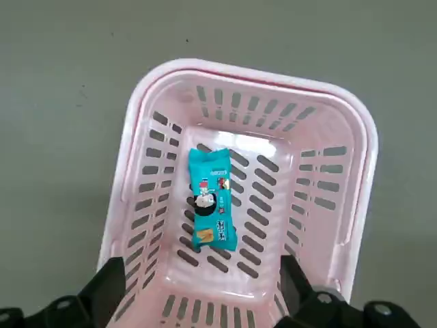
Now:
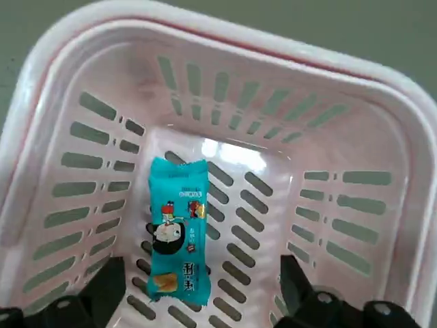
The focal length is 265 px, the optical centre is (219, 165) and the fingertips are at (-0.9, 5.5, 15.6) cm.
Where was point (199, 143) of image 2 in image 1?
[221, 136]
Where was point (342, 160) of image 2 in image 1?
[321, 141]
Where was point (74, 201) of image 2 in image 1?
[149, 177]
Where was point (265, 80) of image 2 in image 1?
[263, 95]
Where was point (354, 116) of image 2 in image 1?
[321, 112]
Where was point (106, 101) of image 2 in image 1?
[163, 114]
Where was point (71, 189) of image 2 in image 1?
[148, 170]
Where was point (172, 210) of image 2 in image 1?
[207, 185]
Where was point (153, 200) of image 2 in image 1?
[192, 178]
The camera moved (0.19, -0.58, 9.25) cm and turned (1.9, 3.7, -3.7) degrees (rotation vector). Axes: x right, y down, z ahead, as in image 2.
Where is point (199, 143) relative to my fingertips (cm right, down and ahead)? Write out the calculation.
Same point in image 1: (221, 136)
Lens distortion: small
Corrected for the turn = (221, 136) rotated by (-1.9, -3.7, 3.7) degrees = (205, 144)
Parallax in x = 205 - 199 = 6 px, too small to triangulate
Depth by eye ≈ 26.5 cm
Right of the camera = (x - centre x) × depth / focal length = (199 - 219) × 26.5 / 265 = -2.0 cm
Down from the camera = (y - centre y) × depth / focal length = (143 - 165) × 26.5 / 265 = -2.2 cm
Offset = (right, down, depth) - fingertips = (-2.0, -2.2, 26.5) - (-0.9, 5.5, 15.6) = (-1.1, -7.7, 10.9) cm
Between the fingers? no
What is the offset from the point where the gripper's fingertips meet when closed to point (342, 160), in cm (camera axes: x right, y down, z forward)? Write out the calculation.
Same point in image 1: (321, 141)
Lens distortion: small
Corrected for the turn = (321, 141) rotated by (-1.9, -3.7, 3.7) degrees = (303, 156)
Parallax in x = 303 - 342 = -39 px
Pixels from centre = 303 - 219 = 84 px
Depth = (focal length × move right - pixels from centre × move ahead) / parallax = (265 × 0.19 - 84 × 9.25) / (-39) = (50.35 - 777) / (-39) = -726.65 / (-39) = 18.6 cm
Right of the camera = (x - centre x) × depth / focal length = (342 - 219) × 18.6 / 265 = 8.6 cm
Down from the camera = (y - centre y) × depth / focal length = (160 - 165) × 18.6 / 265 = -0.4 cm
Offset = (right, down, depth) - fingertips = (8.6, -0.4, 18.6) - (-0.9, 5.5, 15.6) = (9.5, -5.9, 3.0) cm
Between the fingers? no
